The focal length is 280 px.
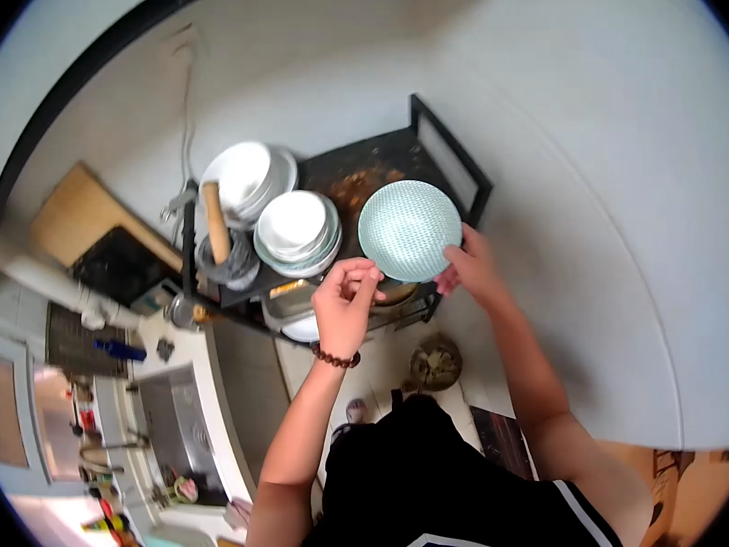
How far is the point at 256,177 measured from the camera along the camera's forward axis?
0.588 metres

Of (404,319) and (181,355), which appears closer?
(181,355)

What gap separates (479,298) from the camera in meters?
0.365

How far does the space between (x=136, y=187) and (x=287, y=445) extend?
0.734m

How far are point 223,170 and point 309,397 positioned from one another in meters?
0.529

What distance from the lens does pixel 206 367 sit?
2.698 ft

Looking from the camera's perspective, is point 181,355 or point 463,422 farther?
point 463,422

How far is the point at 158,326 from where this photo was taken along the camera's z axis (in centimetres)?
88.8

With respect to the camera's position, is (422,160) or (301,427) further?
(422,160)

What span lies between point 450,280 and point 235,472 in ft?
2.940

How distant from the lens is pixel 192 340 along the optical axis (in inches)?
33.60

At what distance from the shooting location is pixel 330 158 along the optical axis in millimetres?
641

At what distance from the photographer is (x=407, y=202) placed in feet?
1.305

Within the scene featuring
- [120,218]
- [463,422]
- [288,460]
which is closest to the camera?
[288,460]

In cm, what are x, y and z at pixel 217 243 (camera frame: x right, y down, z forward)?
(-26.7, -5.3, 45.9)

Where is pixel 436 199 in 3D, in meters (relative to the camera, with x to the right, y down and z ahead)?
(0.107, -0.109, 0.397)

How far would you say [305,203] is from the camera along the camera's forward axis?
0.449m

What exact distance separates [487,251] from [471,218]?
17.5 centimetres

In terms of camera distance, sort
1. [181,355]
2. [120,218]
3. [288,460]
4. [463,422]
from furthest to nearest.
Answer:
[463,422] > [181,355] > [120,218] > [288,460]

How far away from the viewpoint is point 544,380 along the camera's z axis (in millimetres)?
324

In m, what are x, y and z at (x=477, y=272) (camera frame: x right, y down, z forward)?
(0.154, 0.000, 0.362)

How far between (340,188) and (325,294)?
333 mm

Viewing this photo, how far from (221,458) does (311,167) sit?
95.5 centimetres
